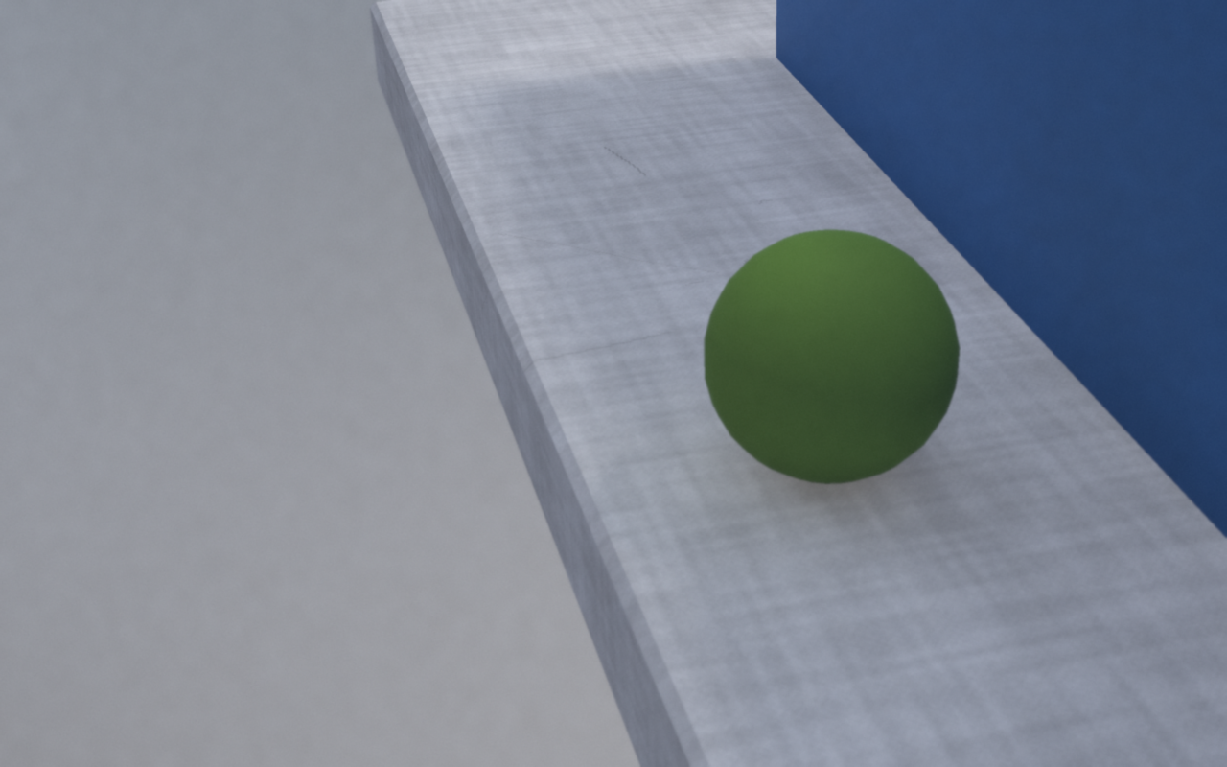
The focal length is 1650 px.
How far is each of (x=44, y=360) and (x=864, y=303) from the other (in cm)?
227.4

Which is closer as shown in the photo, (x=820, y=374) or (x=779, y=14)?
(x=820, y=374)

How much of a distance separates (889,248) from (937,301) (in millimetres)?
12

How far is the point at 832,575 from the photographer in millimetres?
261

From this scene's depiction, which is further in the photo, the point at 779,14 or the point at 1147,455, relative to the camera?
the point at 779,14

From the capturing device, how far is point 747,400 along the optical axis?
26.6 centimetres

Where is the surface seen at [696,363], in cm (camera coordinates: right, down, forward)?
(1.6, -0.4, 32.4)

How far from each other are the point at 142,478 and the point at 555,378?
1.854 metres

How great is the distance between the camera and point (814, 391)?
260mm

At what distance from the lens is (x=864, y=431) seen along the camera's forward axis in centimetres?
26.2

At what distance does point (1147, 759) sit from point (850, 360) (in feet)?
0.242

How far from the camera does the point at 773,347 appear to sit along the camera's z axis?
0.261m

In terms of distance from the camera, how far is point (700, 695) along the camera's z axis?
0.237 meters

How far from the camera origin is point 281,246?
2.686m

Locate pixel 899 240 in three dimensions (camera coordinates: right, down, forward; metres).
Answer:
(0.064, -0.032, 0.371)

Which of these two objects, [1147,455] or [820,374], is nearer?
[820,374]

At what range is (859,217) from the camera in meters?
0.383
